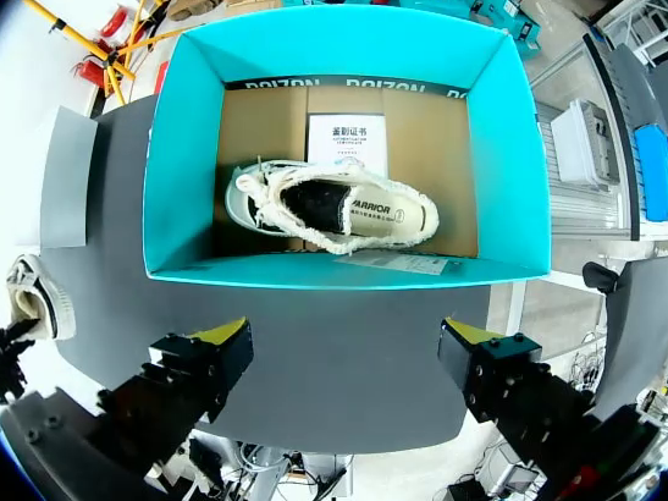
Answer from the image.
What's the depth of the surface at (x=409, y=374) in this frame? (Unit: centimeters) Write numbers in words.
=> thirty-six centimetres
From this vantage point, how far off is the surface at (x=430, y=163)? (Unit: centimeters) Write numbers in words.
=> thirty-three centimetres
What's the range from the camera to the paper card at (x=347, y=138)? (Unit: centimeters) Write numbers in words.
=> thirty-four centimetres
